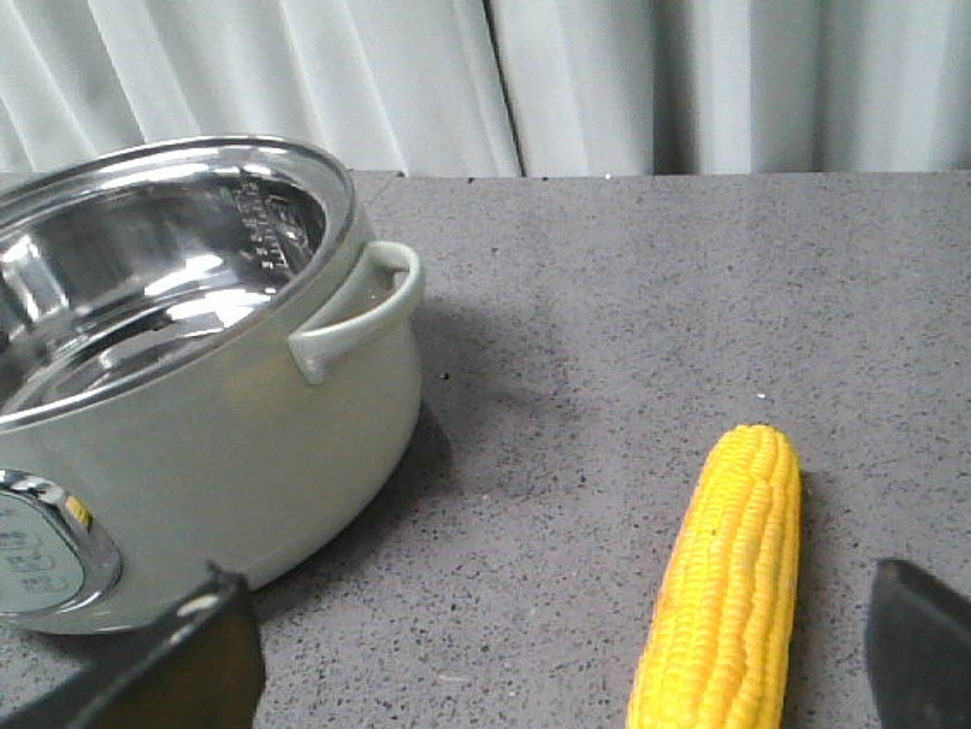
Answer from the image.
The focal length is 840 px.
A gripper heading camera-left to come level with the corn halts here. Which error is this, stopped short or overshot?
Overshot.

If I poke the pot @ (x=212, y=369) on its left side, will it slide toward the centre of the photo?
Yes.

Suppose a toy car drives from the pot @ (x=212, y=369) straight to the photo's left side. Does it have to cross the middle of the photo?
No.

